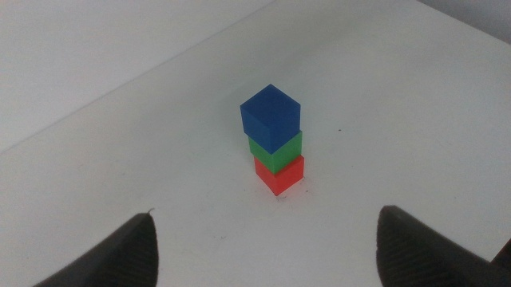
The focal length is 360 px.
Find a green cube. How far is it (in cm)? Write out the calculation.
Location: (275, 160)
Edge pixels: (255, 156), (300, 151)
Apparent span = sqrt((300 - 255)^2 + (156 - 151)^2) = 45 px
Physical span ≈ 6.0 cm
Distance from the camera = focal length * physical span / apparent span = 360 * 6.0 / 45 = 48.0 cm
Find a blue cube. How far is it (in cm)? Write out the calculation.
Location: (270, 110)
Edge pixels: (254, 95), (289, 140)
Apparent span = sqrt((289 - 254)^2 + (140 - 95)^2) = 57 px
Physical span ≈ 6.8 cm
Distance from the camera = focal length * physical span / apparent span = 360 * 6.8 / 57 = 42.9 cm
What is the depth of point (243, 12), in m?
0.749
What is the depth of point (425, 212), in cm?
47.2
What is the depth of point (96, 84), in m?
0.639
